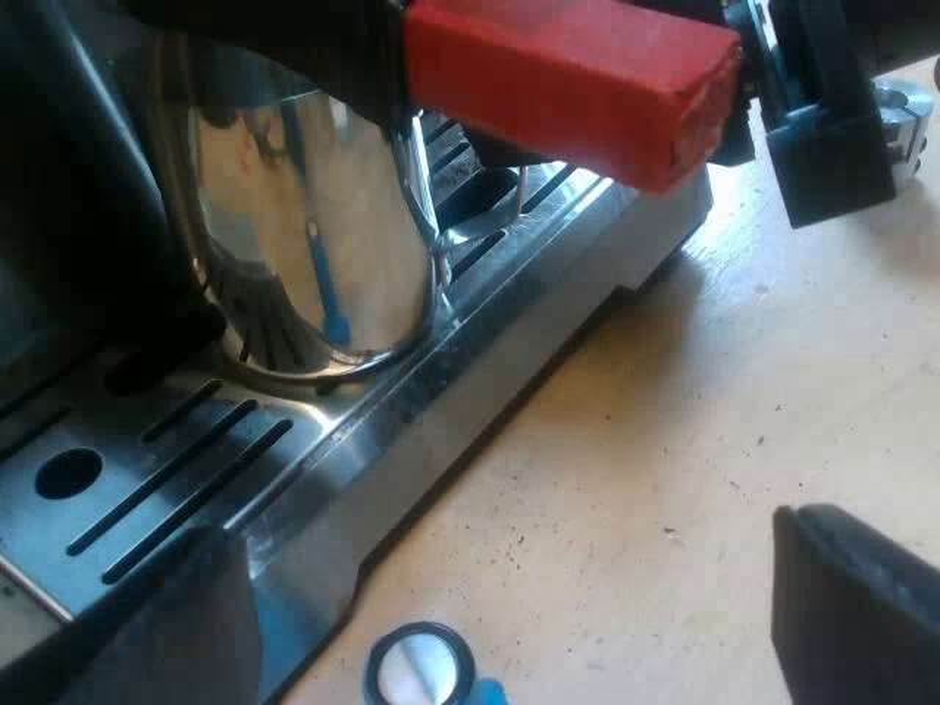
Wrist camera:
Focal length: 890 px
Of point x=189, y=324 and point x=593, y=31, point x=189, y=324 is lower.
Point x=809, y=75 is 0.166 metres above the table.
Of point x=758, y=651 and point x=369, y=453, point x=369, y=453 is higher.
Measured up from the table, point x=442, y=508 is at 0.000 metres.
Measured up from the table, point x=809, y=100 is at 0.162 metres.
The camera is 0.252 metres above the table.
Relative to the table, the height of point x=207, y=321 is 0.054 metres.
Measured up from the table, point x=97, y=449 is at 0.056 metres.
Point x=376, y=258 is 0.096 metres above the table.
